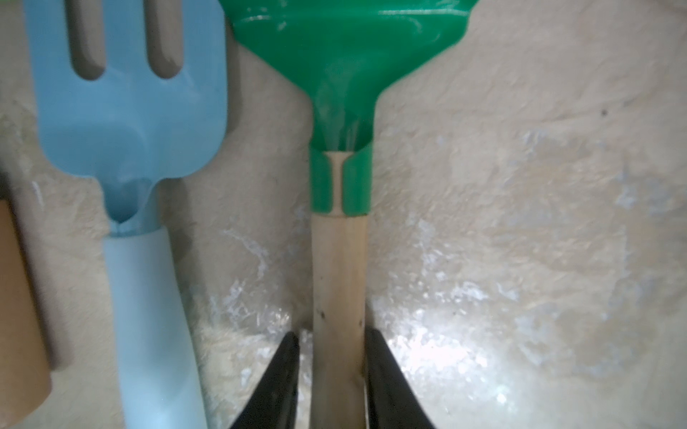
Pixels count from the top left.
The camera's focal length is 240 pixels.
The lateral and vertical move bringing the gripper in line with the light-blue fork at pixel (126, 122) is 6.9 cm left and 7.6 cm up.
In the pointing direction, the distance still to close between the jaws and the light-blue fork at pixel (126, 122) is 2.1 cm.
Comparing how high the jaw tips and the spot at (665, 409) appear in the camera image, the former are higher.
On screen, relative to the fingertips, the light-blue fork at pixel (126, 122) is higher.
